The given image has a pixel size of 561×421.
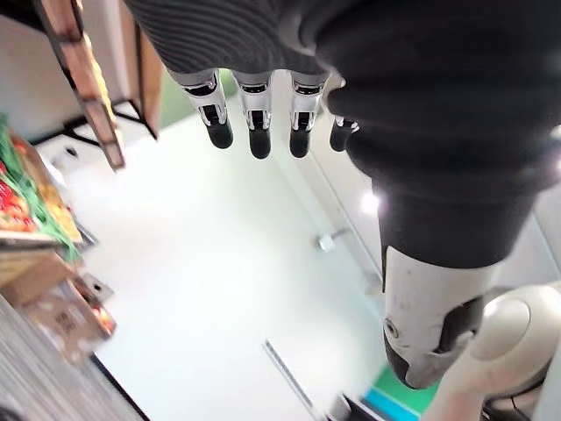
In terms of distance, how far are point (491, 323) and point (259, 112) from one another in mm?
297

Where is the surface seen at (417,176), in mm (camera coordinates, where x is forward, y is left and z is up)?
(61, -30, 10)

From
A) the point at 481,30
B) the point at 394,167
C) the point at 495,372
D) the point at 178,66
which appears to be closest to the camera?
the point at 481,30

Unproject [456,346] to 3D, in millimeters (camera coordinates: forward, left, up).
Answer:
(100, -63, -48)

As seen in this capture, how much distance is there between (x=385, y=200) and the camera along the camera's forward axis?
0.244 ft

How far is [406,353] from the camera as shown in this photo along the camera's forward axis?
0.111 m

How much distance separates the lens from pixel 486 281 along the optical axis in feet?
0.249

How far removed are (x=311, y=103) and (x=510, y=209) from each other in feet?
0.376

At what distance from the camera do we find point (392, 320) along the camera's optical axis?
10.6cm

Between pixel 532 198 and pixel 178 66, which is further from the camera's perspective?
pixel 178 66

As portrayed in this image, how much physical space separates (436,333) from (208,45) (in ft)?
0.399

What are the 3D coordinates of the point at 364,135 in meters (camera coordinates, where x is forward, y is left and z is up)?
(0.068, -0.020, 0.021)

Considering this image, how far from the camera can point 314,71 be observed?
0.313 ft

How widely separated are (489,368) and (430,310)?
0.252m

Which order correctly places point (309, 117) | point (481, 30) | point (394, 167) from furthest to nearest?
point (309, 117), point (394, 167), point (481, 30)

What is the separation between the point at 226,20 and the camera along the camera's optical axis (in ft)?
0.226

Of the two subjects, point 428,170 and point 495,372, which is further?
point 495,372

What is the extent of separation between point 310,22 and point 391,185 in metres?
0.041

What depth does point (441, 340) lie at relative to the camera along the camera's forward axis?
9.8cm

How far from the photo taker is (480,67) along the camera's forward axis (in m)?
0.045

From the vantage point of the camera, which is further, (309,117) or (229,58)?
(309,117)

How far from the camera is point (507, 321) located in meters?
0.258

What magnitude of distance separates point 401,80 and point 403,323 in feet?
0.281
